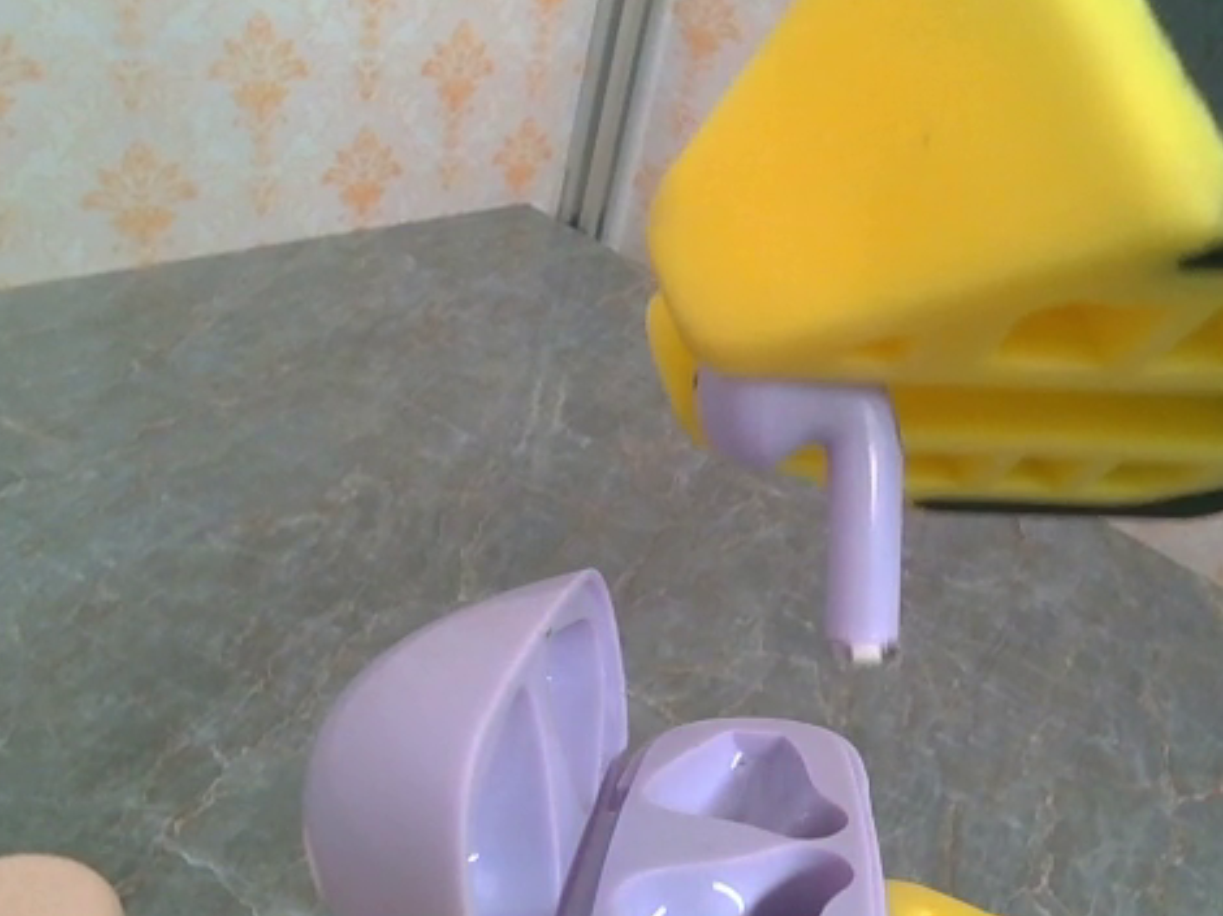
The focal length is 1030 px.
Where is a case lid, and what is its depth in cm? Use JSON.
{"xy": [459, 761], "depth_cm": 5.9}
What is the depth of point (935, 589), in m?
0.51
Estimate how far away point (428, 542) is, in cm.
43.1
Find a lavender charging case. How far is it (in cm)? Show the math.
Position in the image: (506, 857)
Endpoints: (316, 878), (880, 878)
Size in the image = 880 - 316 = 564 px
Real size: about 3.8 cm
Distance = focal length * real size / size in the image = 1030 * 3.8 / 564 = 6.9 cm
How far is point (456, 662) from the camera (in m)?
0.07
